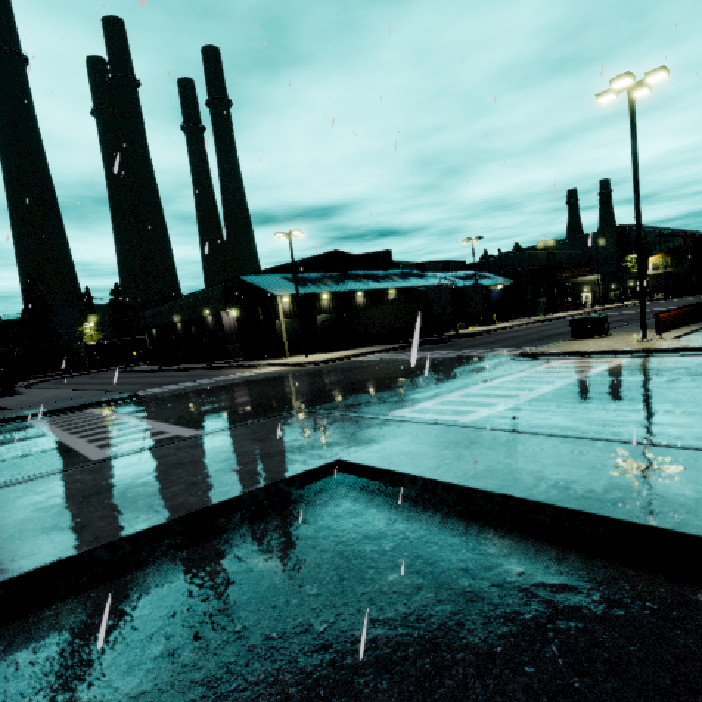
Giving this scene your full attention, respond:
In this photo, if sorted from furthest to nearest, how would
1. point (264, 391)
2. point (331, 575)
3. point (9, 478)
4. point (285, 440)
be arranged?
point (264, 391)
point (9, 478)
point (285, 440)
point (331, 575)

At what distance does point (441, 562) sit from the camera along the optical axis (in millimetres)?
5006

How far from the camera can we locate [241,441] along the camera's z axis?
10.4 m

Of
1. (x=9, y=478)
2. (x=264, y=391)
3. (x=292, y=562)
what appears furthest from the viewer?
(x=264, y=391)

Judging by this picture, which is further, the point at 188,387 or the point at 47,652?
the point at 188,387

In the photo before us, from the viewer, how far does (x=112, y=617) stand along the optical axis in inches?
191

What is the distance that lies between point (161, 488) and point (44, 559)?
225 cm

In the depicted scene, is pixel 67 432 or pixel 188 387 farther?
pixel 188 387

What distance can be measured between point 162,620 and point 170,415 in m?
14.1

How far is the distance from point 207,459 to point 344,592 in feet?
17.3

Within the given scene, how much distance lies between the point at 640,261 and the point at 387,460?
16796 millimetres

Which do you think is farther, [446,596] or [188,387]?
[188,387]

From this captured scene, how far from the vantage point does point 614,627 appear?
363cm

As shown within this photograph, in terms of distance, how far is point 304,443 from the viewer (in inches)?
372

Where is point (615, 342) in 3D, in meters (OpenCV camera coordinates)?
(11.42, -0.28, 20.06)

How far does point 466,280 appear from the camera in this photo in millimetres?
70594

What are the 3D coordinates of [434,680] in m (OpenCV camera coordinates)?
(0.62, 2.48, 3.35)

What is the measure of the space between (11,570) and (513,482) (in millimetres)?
5973

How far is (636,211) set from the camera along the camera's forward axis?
18875 millimetres

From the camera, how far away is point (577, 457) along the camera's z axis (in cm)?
640

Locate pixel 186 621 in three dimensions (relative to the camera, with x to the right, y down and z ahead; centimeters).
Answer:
(-164, 271, 457)

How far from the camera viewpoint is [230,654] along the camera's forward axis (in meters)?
3.98

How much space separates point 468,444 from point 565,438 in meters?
1.53
